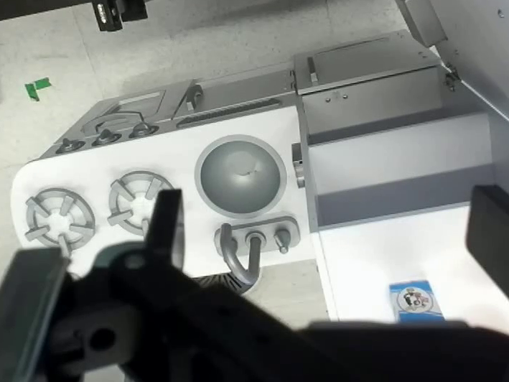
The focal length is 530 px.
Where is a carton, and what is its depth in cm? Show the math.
Location: (416, 301)
Endpoints: (392, 306), (435, 299)
Span in the image = √((435 - 392)² + (306 - 299)²) = 44 px
Actual span ≈ 4.4 cm
Depth = focal length · actual span / span in the image = 530 · 4.4 / 44 = 53.0 cm
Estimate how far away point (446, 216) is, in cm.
51.5
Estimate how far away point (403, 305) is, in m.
0.559
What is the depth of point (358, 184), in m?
0.702
